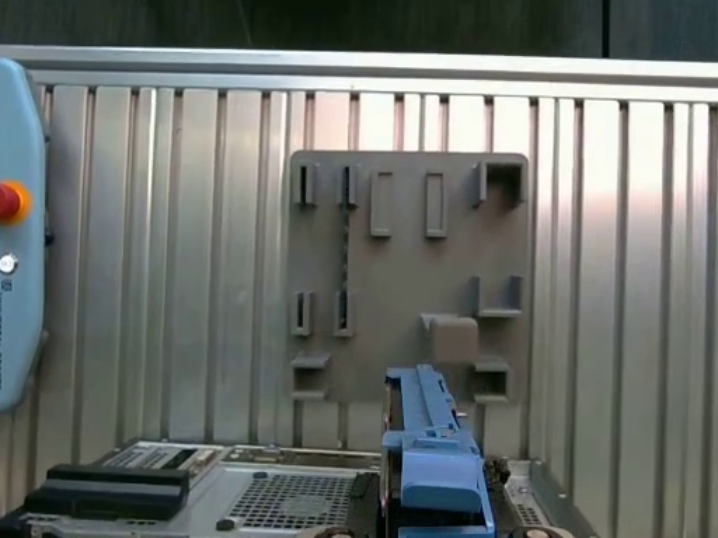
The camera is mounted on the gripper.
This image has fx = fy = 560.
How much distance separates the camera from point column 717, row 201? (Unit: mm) 466 millimetres, roughly.
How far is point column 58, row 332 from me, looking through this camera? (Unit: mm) 509 millimetres from the camera.
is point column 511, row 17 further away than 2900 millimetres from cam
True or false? False.
